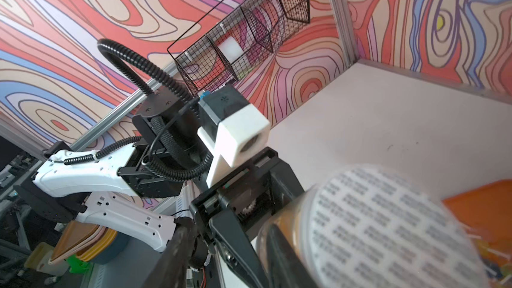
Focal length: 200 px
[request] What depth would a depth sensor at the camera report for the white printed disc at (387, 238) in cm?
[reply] 6.1
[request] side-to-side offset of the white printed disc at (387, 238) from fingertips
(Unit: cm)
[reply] right by 4.8
